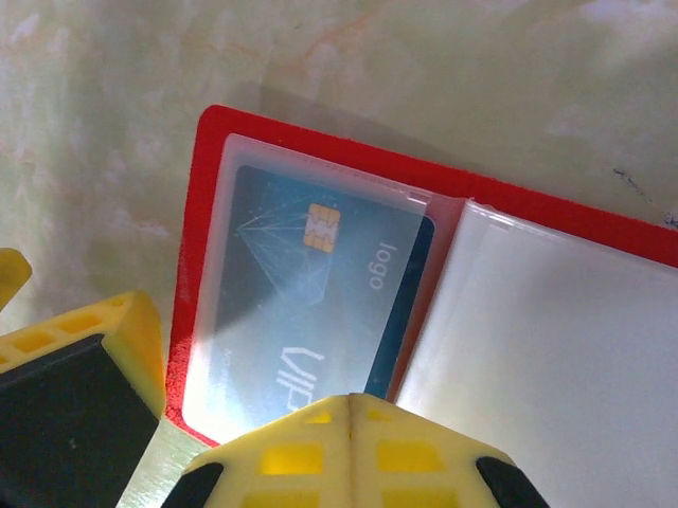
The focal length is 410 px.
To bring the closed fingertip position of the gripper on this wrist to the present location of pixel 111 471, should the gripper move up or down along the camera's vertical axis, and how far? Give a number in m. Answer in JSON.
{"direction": "down", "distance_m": 0.022}

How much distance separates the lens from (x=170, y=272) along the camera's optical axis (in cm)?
15.5

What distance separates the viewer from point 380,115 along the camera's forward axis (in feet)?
0.343

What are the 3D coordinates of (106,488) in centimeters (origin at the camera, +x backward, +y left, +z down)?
(-11.0, 6.3, 6.3)

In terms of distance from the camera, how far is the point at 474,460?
0.206 ft

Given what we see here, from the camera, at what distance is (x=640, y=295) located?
3.01 inches

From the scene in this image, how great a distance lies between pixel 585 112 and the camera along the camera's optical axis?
8.2cm

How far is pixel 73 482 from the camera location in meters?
0.101

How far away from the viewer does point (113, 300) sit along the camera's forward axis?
12.9 centimetres

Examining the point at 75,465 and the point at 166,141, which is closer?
the point at 75,465

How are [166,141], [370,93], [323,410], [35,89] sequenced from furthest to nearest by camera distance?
[35,89] → [166,141] → [370,93] → [323,410]

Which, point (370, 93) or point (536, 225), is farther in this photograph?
point (370, 93)

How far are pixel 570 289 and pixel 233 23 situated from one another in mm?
119

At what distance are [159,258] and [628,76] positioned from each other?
15.2 centimetres

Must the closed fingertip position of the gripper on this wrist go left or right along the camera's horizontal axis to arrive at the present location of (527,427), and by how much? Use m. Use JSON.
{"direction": "right", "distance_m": 0.040}

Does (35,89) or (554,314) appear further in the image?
(35,89)

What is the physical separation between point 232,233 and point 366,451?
2.76 inches

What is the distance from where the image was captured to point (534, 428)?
0.091 metres

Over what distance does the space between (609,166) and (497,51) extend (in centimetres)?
3.4

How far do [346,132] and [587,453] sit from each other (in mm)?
93

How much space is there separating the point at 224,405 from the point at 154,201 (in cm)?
8.0

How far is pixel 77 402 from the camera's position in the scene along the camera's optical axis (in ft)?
0.328

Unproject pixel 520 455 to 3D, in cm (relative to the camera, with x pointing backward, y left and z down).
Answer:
(-9.3, -4.0, 4.6)

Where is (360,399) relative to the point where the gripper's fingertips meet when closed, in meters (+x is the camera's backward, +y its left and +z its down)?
(0.006, -0.002, -0.006)

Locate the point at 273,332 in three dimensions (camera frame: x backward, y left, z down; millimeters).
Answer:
(-115, 19, 22)

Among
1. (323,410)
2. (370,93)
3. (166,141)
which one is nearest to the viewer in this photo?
(323,410)

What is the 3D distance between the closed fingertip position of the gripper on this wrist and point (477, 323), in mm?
36
